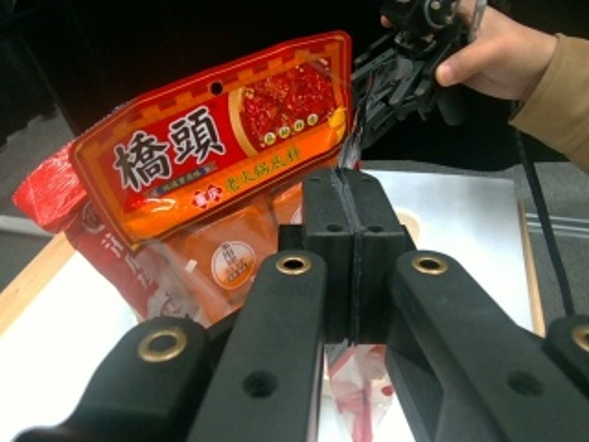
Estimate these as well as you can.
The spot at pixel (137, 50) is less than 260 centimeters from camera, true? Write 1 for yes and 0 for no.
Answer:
1
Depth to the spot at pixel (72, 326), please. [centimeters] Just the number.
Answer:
41.4
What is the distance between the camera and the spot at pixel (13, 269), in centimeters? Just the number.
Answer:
147.0
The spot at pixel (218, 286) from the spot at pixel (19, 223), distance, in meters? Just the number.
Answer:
1.662
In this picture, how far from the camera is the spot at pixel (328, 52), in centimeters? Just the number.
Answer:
26.0
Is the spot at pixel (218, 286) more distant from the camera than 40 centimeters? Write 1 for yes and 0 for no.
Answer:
0
